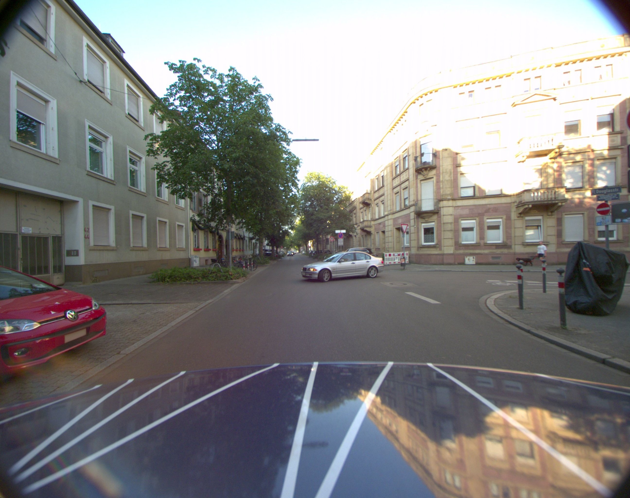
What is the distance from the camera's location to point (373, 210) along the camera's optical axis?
28.7m

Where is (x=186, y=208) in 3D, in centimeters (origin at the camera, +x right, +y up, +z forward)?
(-1141, 377, 1939)

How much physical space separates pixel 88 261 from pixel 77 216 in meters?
2.05

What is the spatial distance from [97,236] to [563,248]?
28.1 metres

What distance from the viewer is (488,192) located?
16582mm

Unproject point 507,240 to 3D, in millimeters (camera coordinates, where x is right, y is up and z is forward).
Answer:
(13984, 781, 16179)

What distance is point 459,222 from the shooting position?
17.0 metres

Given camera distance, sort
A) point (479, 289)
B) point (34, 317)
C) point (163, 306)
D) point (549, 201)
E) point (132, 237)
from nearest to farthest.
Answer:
point (34, 317) → point (163, 306) → point (479, 289) → point (132, 237) → point (549, 201)

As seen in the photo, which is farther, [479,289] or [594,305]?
[479,289]

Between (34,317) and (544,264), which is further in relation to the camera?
(544,264)

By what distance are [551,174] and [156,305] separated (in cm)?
2378

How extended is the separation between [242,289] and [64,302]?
631 cm

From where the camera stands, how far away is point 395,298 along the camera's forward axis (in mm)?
7127

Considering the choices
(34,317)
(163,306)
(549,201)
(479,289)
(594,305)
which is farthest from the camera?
(549,201)

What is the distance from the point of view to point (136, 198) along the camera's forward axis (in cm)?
1322

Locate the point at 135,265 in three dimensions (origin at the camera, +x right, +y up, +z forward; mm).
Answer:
(-10587, -809, 12990)

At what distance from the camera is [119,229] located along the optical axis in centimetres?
1192

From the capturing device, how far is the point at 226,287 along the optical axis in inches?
408

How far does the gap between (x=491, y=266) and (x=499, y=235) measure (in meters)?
2.44

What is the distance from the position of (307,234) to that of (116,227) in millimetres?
41224

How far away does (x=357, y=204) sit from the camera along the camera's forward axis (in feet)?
117

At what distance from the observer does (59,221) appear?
9.47 metres

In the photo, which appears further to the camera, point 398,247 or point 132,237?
point 398,247
